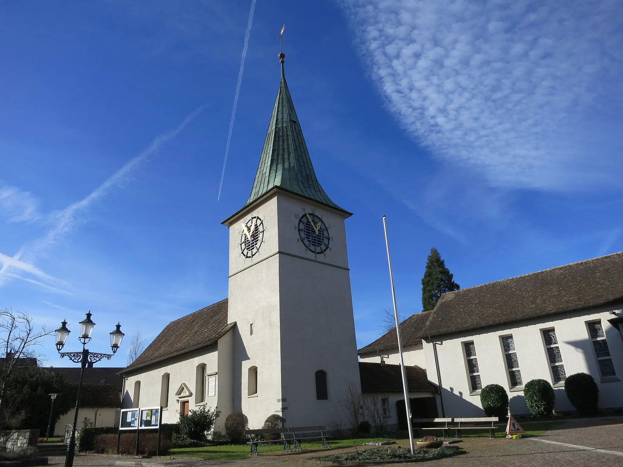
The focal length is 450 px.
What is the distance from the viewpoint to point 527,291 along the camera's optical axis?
27875 millimetres

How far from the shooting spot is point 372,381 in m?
24.8

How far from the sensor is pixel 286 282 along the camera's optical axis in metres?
22.5

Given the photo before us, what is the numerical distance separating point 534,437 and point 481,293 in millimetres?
16281

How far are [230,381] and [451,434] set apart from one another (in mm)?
10865

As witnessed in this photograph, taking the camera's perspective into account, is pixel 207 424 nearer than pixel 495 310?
Yes

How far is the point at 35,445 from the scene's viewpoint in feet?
53.5

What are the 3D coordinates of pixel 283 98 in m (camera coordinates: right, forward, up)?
(-1.93, 30.50, 9.18)

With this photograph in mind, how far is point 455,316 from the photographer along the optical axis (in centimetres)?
2972

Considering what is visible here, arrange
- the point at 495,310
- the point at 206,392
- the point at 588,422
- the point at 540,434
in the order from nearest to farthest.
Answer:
the point at 540,434
the point at 588,422
the point at 206,392
the point at 495,310

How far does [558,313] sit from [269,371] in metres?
15.8

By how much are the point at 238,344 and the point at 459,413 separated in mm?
14013

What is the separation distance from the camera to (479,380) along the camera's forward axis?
27047 mm

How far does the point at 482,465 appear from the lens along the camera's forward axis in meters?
10.1

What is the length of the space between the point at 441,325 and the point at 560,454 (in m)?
18.6

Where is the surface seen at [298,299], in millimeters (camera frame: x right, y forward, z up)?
(-666, 22656, -3344)

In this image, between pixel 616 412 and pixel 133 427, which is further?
pixel 616 412

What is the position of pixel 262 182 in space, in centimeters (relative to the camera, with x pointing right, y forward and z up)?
(-297, 2702, 304)

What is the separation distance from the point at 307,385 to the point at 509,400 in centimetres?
1221

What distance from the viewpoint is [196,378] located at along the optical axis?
24.3 metres

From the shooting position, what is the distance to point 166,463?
13.3 metres

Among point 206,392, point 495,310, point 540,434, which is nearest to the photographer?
point 540,434
